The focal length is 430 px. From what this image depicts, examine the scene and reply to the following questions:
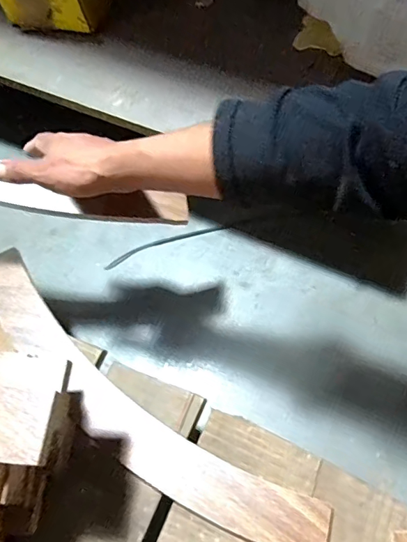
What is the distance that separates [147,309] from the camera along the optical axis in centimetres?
60.6

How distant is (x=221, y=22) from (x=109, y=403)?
571 mm

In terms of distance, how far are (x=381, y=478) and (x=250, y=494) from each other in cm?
19.3

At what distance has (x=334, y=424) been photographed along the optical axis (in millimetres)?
521

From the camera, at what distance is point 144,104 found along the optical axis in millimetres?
563

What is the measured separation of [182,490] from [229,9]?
0.655 meters

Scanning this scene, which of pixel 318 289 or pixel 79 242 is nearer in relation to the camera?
pixel 318 289

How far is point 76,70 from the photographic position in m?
0.599

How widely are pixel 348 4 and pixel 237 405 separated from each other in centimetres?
47.9

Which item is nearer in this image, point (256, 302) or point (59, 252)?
point (256, 302)

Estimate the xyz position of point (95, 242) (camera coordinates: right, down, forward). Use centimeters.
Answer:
(-15.8, -4.5, 66.3)

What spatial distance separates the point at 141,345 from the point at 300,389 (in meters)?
0.212

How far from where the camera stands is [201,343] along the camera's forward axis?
578mm

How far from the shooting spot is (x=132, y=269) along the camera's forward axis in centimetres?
63.3

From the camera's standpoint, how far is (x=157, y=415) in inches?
16.91

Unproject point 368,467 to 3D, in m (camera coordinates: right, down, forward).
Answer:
(0.191, 0.224, 0.498)

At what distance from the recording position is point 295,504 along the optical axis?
1.261 ft

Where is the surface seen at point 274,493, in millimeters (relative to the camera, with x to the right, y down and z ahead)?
(64, 192, 389)

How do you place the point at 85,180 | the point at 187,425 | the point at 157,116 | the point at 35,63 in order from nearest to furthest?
the point at 85,180, the point at 187,425, the point at 157,116, the point at 35,63

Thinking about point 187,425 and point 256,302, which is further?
point 256,302

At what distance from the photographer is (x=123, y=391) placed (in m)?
0.439

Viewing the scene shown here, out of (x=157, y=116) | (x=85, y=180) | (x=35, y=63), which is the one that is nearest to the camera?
(x=85, y=180)

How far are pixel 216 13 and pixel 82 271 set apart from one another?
0.445m
